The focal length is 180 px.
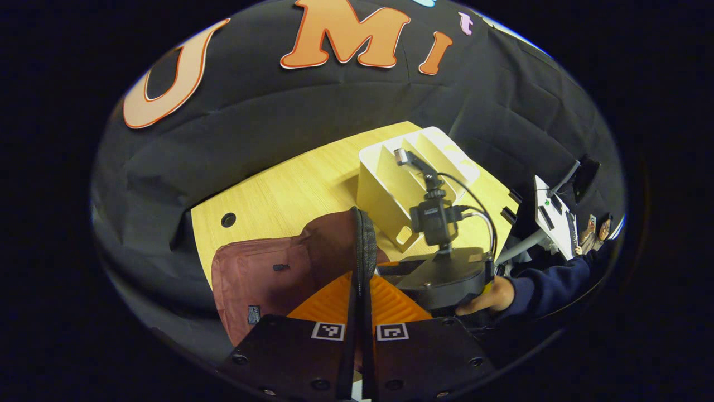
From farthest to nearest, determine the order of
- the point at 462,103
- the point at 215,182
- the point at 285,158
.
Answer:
1. the point at 462,103
2. the point at 285,158
3. the point at 215,182

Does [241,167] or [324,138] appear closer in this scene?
[241,167]

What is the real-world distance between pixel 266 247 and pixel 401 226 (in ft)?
0.98

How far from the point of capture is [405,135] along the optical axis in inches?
17.67

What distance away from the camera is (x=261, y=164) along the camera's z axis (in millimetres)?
535

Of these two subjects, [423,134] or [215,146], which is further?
[423,134]

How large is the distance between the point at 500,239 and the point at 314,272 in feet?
2.01

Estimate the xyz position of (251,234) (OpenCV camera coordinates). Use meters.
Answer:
(-0.297, 0.095, 0.438)

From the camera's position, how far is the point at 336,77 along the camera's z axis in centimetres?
37.0

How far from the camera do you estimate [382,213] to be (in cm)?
42.6

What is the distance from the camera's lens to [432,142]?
480 mm

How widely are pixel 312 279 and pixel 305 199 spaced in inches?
11.33

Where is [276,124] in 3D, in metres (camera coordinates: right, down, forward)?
(-0.224, -0.258, 0.420)

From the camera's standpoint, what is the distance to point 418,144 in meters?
0.51

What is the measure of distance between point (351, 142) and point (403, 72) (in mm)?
396

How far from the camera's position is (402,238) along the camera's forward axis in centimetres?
46.1

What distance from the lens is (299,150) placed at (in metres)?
0.60

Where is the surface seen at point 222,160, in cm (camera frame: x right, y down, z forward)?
(-39.0, -14.7, 39.9)

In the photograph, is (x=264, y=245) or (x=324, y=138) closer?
(x=264, y=245)

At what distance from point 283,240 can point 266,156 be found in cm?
34.2

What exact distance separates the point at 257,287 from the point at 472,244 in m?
0.62

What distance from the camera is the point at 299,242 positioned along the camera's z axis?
1.188 ft

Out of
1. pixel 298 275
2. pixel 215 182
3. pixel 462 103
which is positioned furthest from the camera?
pixel 462 103
